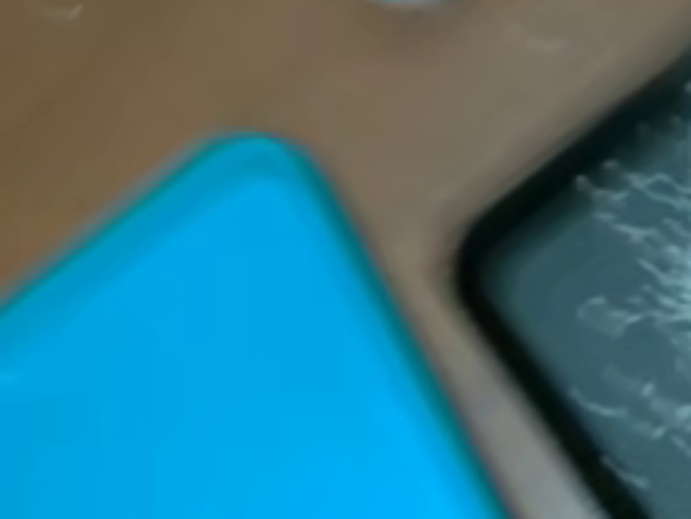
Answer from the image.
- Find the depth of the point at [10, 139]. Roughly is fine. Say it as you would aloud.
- Fifty-eight centimetres
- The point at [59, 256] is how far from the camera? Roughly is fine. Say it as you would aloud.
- Fifty-four centimetres
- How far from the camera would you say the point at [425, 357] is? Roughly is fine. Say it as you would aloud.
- Forty-three centimetres
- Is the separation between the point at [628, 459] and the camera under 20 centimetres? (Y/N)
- N
